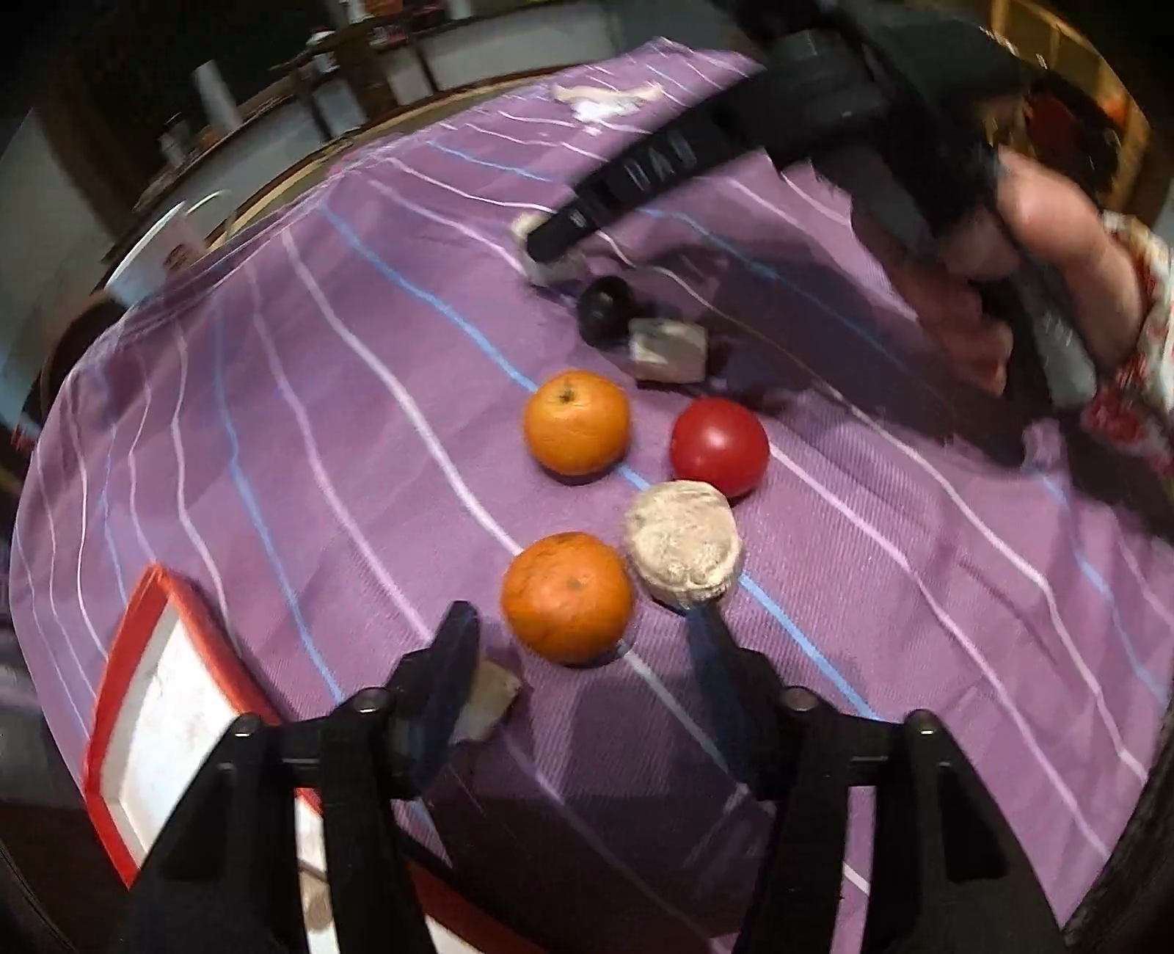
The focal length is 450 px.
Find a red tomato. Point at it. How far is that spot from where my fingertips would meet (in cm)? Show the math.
Where the fingertips would meet: at (583, 611), depth ≈ 13.1 cm
Red tomato: at (719, 445), depth ≈ 12.7 cm
Ahead = object depth − fingertip depth = 12.7 − 13.1 = -0.4 cm
Right of the fingertips ≈ 4.0 cm
Down from the fingertips ≈ -4.9 cm
Total distance = √(ahead² + right² + down²) = √((-0.4)² + 4.0² + (-4.9)²) = 6.3 cm
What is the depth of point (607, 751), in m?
0.116
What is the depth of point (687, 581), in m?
0.112
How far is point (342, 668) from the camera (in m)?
0.134
